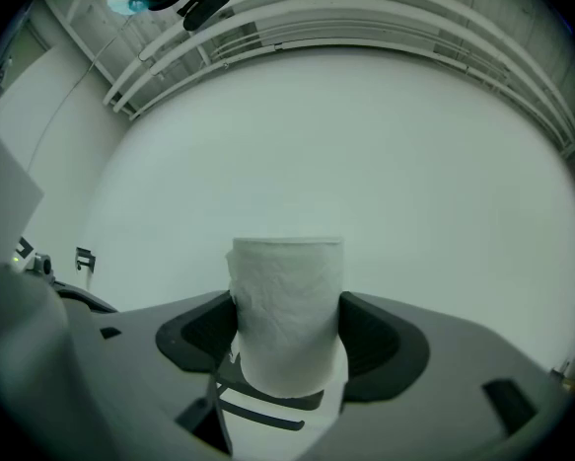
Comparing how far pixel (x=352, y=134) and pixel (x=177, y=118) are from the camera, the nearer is pixel (x=352, y=134).
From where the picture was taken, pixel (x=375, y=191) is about 25.8 cm away.
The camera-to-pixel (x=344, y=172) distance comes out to 28.4 cm.
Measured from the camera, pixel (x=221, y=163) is 37.4 cm away.
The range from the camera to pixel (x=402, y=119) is 29.3 cm.
